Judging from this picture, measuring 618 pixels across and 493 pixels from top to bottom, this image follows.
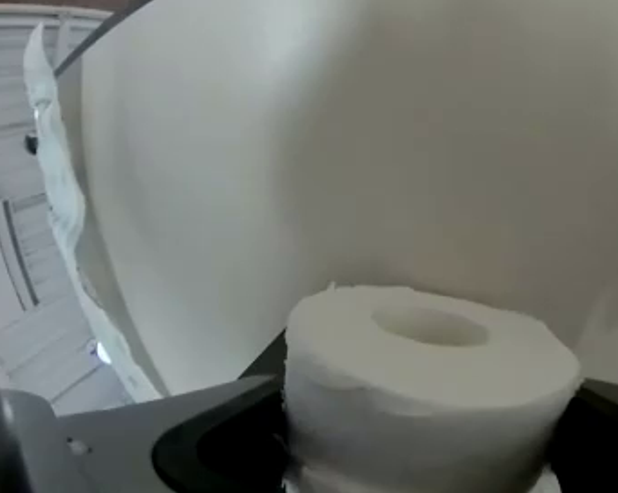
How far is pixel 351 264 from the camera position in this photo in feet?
0.480

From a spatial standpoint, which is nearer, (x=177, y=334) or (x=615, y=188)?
(x=615, y=188)

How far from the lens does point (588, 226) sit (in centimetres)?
7.1

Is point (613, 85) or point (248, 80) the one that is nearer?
point (613, 85)

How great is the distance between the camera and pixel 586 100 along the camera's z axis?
5.7cm

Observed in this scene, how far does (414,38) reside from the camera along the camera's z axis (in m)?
0.089

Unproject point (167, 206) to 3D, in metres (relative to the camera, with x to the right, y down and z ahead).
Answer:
(-0.118, -0.031, 0.231)

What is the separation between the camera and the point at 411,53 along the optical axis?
0.092 m

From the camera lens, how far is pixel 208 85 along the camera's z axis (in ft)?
0.528

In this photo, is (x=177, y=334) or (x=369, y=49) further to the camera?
(x=177, y=334)

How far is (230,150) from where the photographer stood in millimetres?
167

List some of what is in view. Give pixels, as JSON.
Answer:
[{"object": "white toilet paper roll", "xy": [430, 398]}]

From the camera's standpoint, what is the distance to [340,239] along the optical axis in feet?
0.472

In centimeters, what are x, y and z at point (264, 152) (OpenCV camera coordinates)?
(-2.6, -5.1, 15.2)

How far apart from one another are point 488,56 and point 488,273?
0.313ft

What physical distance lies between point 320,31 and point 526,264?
0.145 m

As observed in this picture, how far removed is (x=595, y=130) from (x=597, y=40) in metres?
0.037
